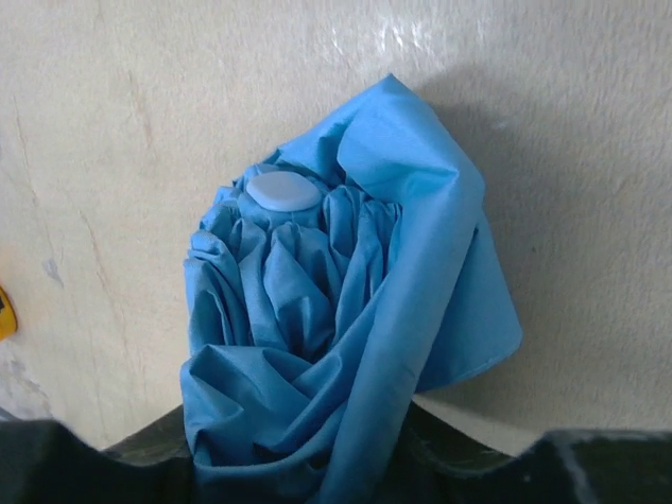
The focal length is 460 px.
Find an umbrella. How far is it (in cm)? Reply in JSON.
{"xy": [352, 313], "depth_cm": 9.1}
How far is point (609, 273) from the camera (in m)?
0.104
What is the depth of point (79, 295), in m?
0.249
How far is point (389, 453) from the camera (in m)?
0.077
